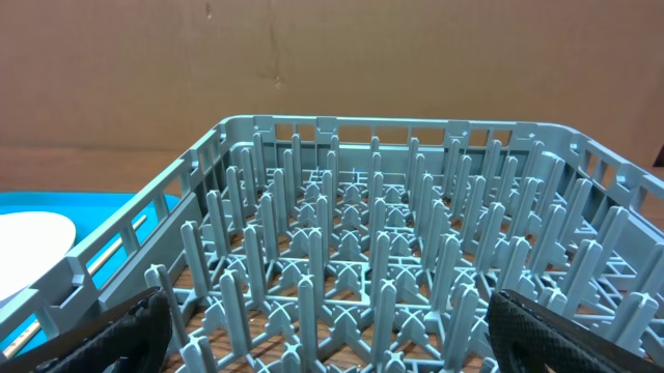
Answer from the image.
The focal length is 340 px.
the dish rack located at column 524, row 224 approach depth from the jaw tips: 9.9 in
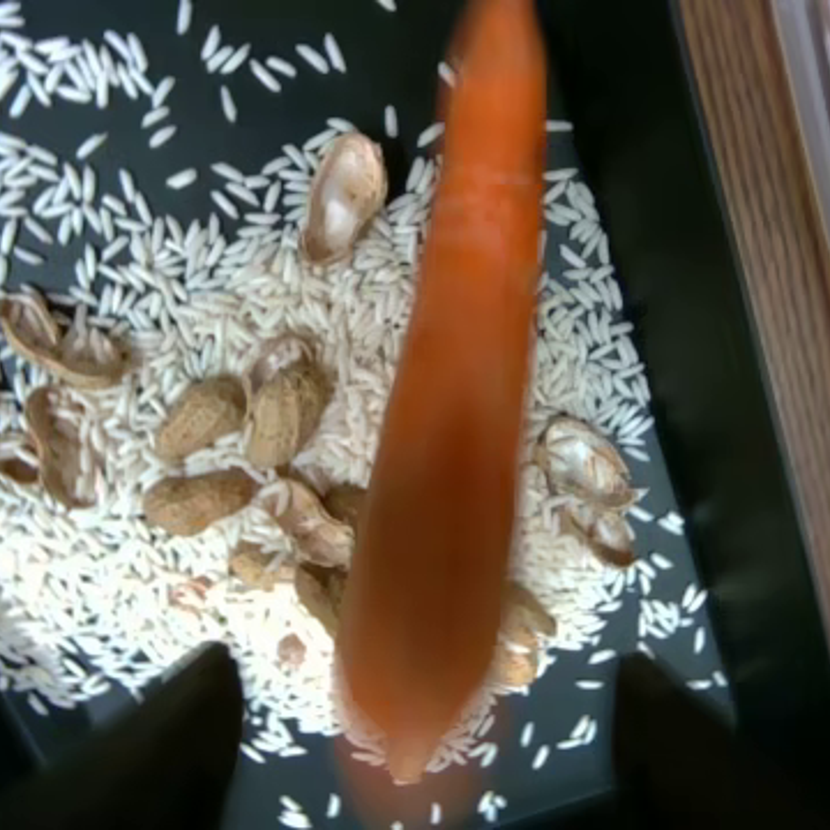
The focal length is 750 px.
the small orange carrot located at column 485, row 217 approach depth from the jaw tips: 2.9 in
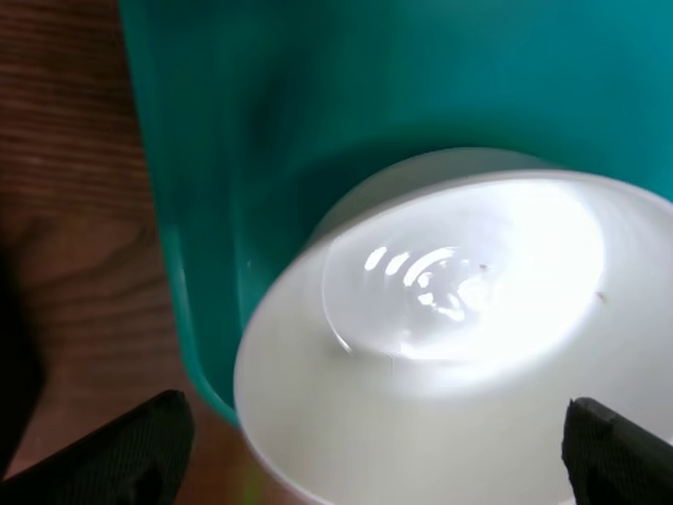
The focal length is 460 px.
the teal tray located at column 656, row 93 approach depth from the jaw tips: 2.2 in
